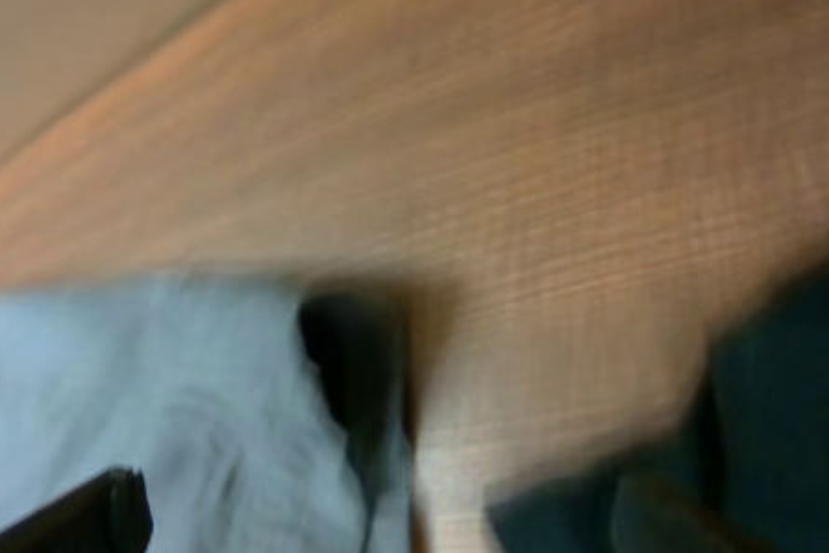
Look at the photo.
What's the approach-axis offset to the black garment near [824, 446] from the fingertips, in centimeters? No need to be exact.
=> 3 centimeters
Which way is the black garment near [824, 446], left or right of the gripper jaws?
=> right
